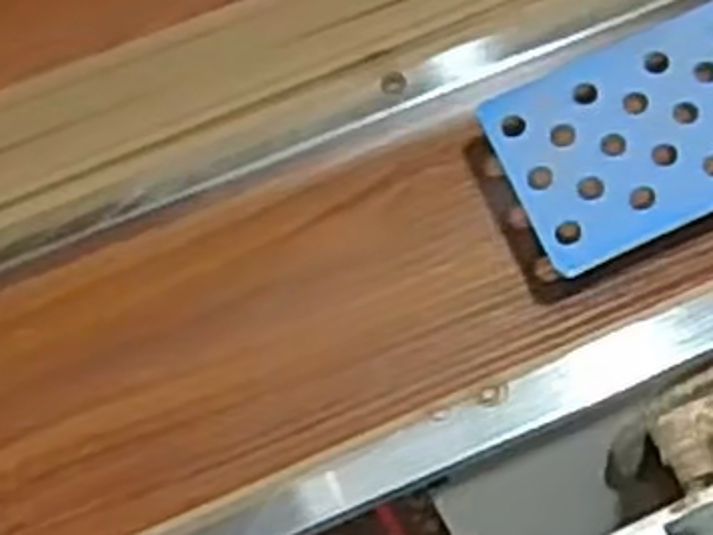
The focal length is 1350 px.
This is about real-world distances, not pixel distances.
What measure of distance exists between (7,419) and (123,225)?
0.087 m

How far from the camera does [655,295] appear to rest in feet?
1.701

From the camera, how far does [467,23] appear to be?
0.545 metres

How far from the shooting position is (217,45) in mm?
521

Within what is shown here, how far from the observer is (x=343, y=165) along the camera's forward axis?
566 millimetres

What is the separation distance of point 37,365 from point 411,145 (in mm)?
168

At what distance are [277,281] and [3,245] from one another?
10.6 centimetres

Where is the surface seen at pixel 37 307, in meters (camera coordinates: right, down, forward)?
(-0.121, 0.016, 0.566)

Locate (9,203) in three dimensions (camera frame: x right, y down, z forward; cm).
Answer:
(-12.9, -2.4, 55.6)

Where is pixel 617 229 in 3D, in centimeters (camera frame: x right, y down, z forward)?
(9.4, -1.4, 48.1)

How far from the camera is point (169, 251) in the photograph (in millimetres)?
568

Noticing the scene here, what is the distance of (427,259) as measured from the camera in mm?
544

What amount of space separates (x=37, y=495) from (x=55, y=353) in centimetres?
5.5

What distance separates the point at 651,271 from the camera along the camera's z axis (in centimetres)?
51.7

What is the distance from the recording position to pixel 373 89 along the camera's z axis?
0.560m

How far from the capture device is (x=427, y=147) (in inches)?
21.92
